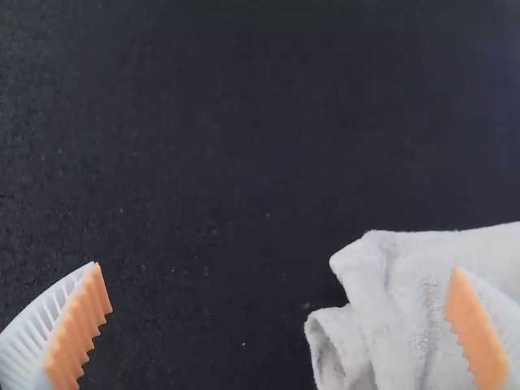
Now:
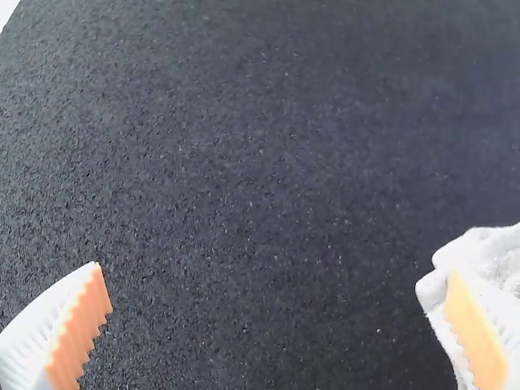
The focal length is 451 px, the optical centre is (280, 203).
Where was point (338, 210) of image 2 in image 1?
[206, 218]
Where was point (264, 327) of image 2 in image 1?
[133, 334]
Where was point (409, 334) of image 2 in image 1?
[276, 346]
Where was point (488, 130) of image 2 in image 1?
[378, 134]
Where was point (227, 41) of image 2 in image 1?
[116, 35]
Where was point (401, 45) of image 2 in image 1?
[294, 41]
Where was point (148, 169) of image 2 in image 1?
[30, 172]
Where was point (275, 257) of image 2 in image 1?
[143, 265]
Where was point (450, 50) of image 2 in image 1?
[347, 46]
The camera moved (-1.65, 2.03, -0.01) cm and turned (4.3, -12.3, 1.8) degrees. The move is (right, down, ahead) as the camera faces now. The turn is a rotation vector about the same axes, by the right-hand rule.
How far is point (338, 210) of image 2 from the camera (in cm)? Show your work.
In image 1: (206, 218)
Lens distortion: small
Corrected for the turn = (206, 218) rotated by (-4.3, 12.3, -1.8) degrees = (304, 253)
Shift in y = 253 − 210 = 43 px
Pixels from centre = 253 − 203 = 50 px
Depth = (focal length × move down − pixels from centre × move ahead) ÷ shift = (451 × 2.03 − 50 × (-0.01)) ÷ 43 = (915.53 − (-0.5)) ÷ 43 = 916.03 ÷ 43 = 21.3 cm
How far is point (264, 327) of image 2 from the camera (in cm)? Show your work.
In image 1: (133, 334)
Lens distortion: too large to triangulate
Depth ≈ 18.5 cm
